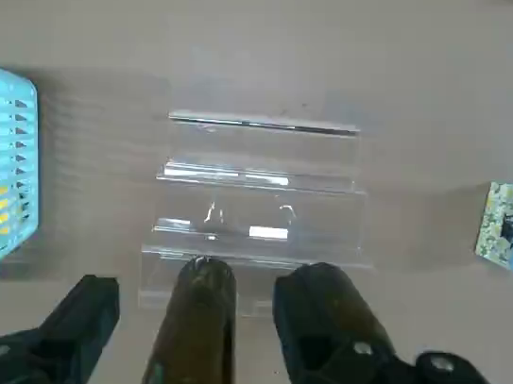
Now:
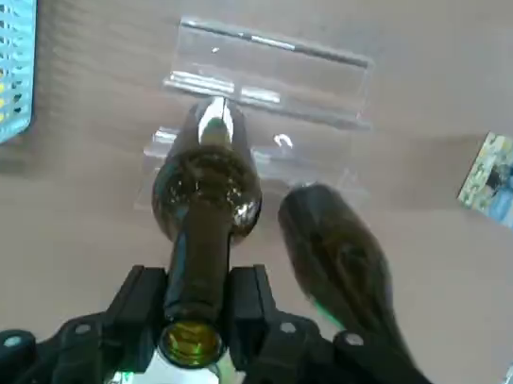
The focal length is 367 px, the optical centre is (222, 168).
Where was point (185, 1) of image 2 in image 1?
[172, 98]
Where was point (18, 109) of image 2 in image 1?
[26, 216]
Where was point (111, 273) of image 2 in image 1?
[128, 369]
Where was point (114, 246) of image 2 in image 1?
[128, 341]
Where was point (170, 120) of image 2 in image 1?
[168, 208]
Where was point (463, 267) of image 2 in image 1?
[500, 326]
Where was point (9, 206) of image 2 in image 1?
[22, 309]
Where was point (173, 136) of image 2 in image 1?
[174, 223]
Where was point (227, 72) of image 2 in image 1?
[218, 156]
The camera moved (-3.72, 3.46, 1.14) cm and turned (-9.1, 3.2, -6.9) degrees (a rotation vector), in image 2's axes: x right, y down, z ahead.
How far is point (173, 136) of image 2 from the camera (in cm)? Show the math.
Same point in image 1: (174, 223)
Lens distortion: small
With the camera's turn undone = (174, 223) rotated by (9.1, -3.2, 6.9) degrees = (151, 157)
Disparity in x = 151 - 173 = -22 px
Pixels from centre = 151 - 222 = -71 px
Depth = (focal length * move right - pixels from centre * move ahead) / disparity = (367 * (-3.72) - (-71) * 1.14) / (-22) = (-1365.24 - (-80.94)) / (-22) = -1284.3 / (-22) = 58.4 cm
